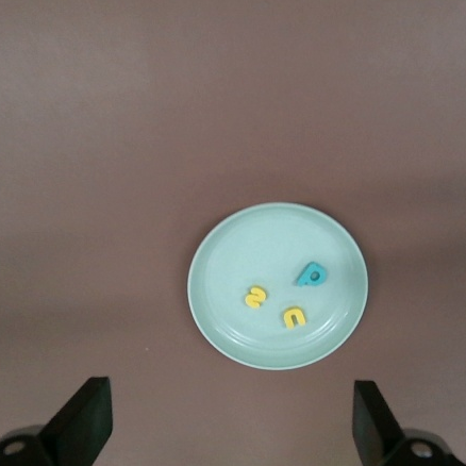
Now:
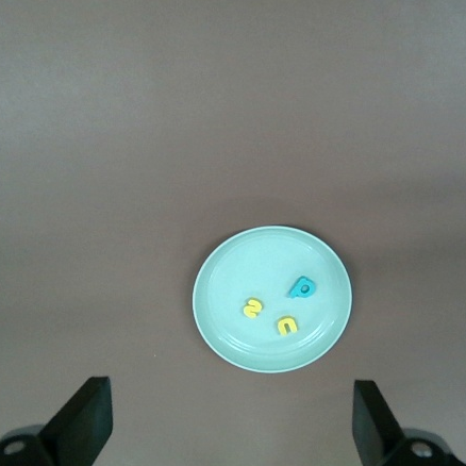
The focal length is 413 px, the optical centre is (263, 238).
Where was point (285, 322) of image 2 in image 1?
[292, 314]
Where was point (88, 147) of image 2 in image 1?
[69, 113]
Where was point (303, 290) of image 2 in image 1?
[313, 278]
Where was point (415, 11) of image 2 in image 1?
out of view
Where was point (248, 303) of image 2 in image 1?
[250, 292]
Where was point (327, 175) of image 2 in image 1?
[341, 145]
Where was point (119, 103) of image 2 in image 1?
[103, 62]
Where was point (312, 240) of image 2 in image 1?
[323, 220]
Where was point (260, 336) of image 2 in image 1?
[263, 329]
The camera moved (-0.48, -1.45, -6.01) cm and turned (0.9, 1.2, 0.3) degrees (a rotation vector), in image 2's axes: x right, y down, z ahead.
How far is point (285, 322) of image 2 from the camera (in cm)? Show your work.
Same point in image 1: (292, 314)
Lens distortion: small
With the camera's turn undone = (292, 314) rotated by (-0.9, -1.2, -0.3) degrees = (284, 320)
Parallax in y = 320 − 322 = -2 px, too small to triangulate
Estimated depth ≈ 53.8 cm
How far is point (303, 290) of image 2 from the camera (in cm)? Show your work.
Same point in image 1: (313, 278)
Lens distortion: small
With the camera's turn undone = (313, 278) rotated by (-0.9, -1.2, -0.3) degrees = (305, 284)
Parallax in y = 284 − 290 = -6 px, too small to triangulate
Estimated depth ≈ 52.9 cm
